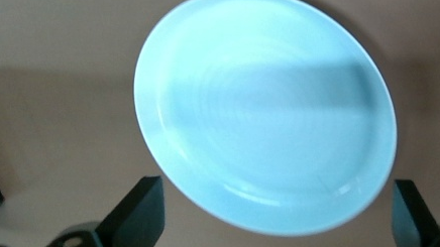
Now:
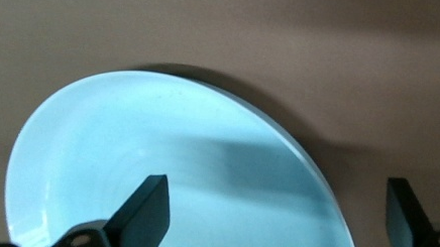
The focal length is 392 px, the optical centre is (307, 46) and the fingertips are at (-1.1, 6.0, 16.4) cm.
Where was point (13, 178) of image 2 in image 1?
[138, 83]
